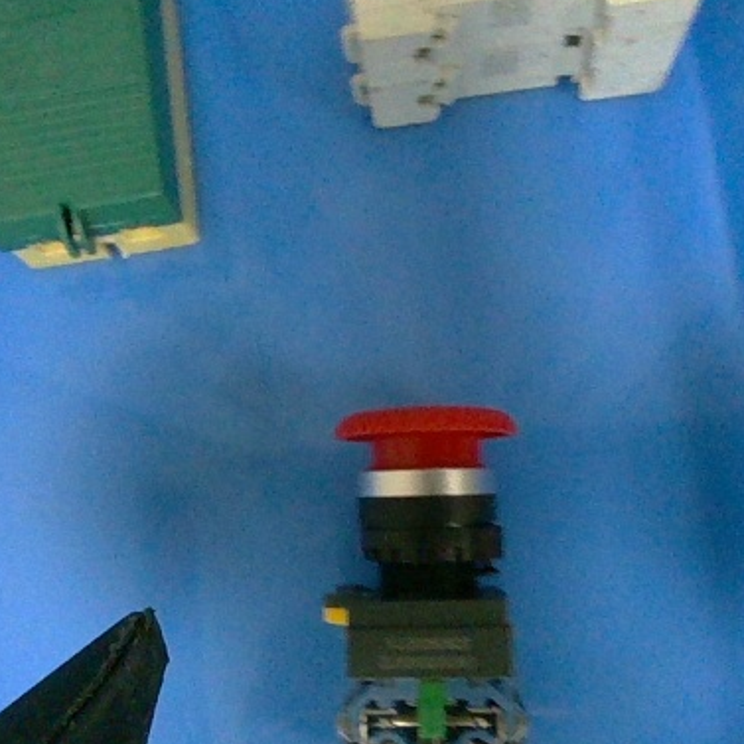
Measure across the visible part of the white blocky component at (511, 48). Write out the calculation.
Physical size ≈ 7.7 cm
Opposite edges: (344, 48), (679, 48)
Size in pixels = 679 - 344 = 335 px
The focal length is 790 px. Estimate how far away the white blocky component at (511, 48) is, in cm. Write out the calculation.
Distance = focal length * physical size / size in pixels = 790 * 7.7 / 335 = 18.2 cm
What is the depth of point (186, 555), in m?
0.18
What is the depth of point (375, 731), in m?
0.15
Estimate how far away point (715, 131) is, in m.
0.19
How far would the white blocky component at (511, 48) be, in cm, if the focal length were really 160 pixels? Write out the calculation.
Distance = focal length * physical size / size in pixels = 160 * 7.7 / 335 = 3.7 cm
